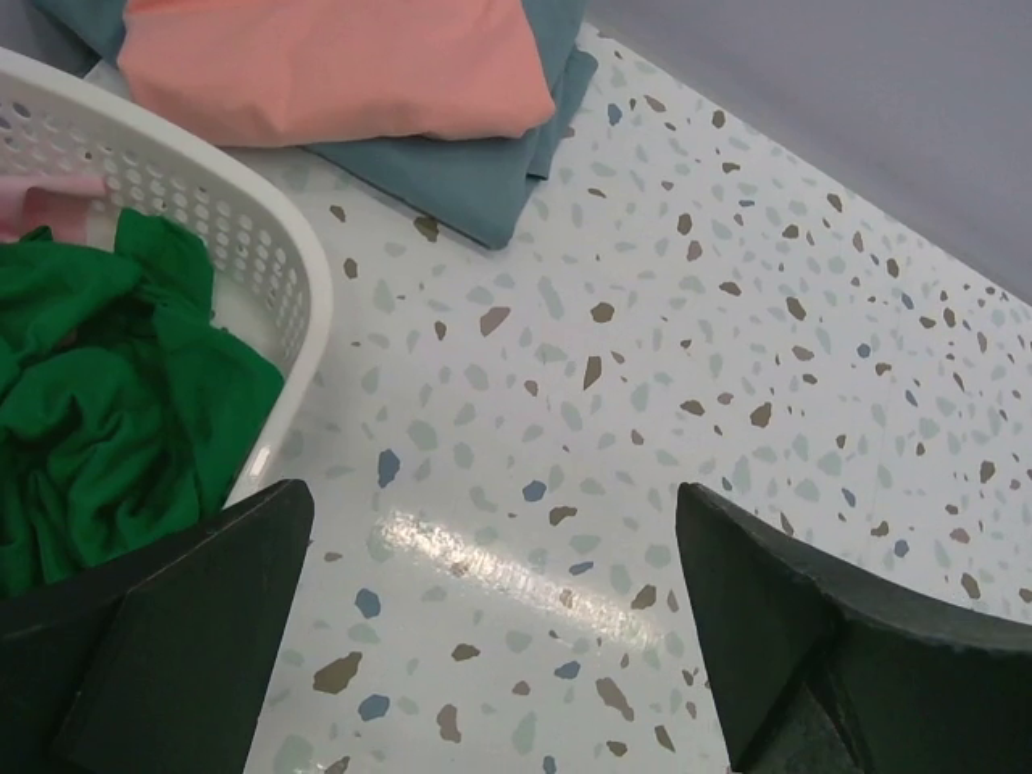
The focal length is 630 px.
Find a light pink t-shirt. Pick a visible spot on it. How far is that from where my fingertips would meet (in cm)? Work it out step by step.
Where the fingertips would meet: pixel (491, 496), depth ≈ 14.8 cm
Light pink t-shirt: pixel (260, 73), depth ≈ 33.0 cm
Forward = object depth - fingertip depth = 33.0 - 14.8 = 18.2 cm
Right of the fingertips ≈ -13.3 cm
Down from the fingertips ≈ -19.4 cm
Total distance = √(forward² + right² + down²) = √(18.2² + (-13.3)² + (-19.4)²) = 29.7 cm
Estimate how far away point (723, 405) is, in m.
0.448
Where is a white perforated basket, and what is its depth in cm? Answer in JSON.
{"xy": [62, 128], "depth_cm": 28.1}
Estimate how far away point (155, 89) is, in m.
0.312
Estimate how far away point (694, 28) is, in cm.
51.0
